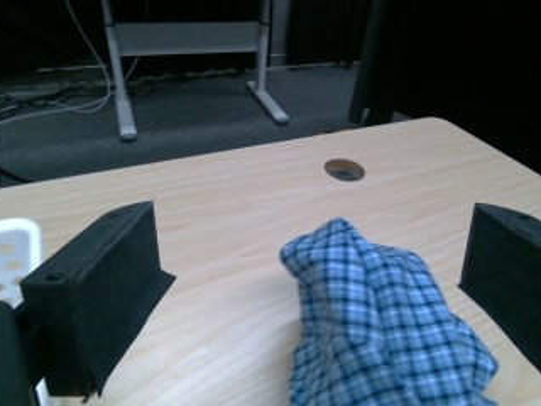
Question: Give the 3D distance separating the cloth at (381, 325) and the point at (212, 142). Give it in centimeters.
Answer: 158.6

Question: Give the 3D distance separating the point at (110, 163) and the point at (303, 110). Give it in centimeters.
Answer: 103.9

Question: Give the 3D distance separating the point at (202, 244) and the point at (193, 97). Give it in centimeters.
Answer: 188.7

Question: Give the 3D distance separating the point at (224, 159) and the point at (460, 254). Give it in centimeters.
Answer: 27.8

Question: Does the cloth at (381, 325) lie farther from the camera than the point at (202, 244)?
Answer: nope

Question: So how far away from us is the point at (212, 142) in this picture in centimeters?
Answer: 169.5

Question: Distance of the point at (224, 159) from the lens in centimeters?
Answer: 44.5

